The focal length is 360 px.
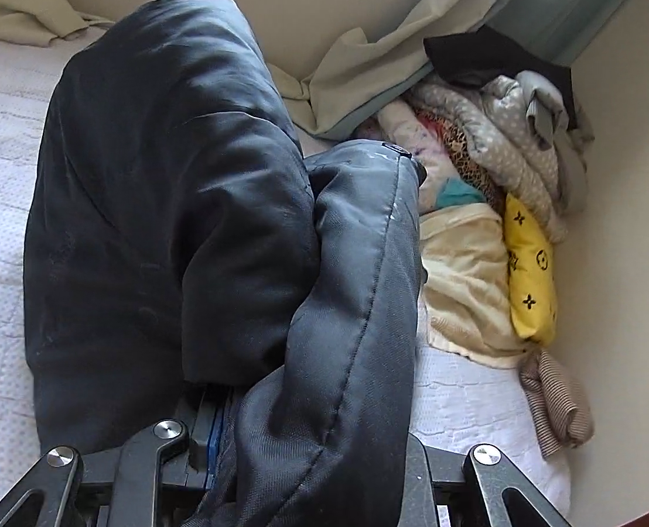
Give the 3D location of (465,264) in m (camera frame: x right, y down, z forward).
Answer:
(0.278, 0.000, 0.666)

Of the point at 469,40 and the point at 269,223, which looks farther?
the point at 469,40

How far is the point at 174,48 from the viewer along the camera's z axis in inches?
4.31

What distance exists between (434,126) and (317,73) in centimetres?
32.9

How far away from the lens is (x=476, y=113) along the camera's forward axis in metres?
0.657

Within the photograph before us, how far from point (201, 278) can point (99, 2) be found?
90.8cm

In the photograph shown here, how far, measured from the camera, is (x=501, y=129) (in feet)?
2.104

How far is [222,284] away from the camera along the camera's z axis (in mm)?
90

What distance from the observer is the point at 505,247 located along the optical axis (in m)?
0.725

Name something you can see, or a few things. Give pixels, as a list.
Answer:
- black padded jacket (166, 202)
- beige sheet (2, 0)

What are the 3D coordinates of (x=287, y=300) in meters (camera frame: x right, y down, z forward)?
(-0.009, 0.009, 0.092)

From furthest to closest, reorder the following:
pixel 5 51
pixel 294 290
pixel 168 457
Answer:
pixel 5 51 → pixel 294 290 → pixel 168 457

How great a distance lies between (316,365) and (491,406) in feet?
1.949

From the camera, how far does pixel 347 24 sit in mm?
773

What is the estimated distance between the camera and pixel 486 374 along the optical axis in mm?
594

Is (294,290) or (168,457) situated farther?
(294,290)

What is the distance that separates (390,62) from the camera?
0.754 meters

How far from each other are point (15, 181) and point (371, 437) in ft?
1.405
